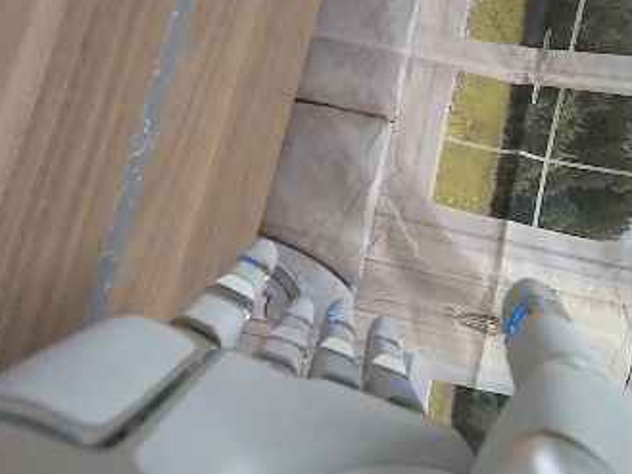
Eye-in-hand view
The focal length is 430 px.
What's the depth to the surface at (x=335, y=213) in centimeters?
52
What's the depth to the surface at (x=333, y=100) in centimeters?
53
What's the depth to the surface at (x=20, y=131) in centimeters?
17
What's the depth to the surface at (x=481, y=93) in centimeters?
51
